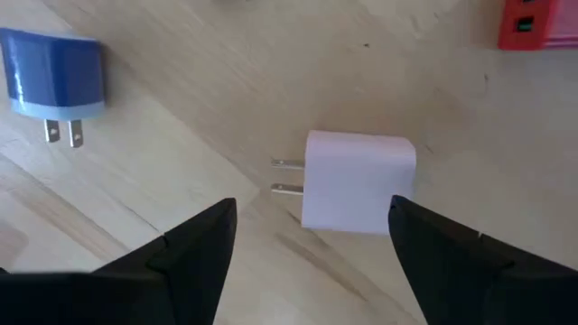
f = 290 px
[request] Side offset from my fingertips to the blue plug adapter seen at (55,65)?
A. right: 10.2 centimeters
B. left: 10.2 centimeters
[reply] B
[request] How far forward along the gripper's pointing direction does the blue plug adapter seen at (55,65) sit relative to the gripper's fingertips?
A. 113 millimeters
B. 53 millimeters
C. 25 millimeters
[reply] C
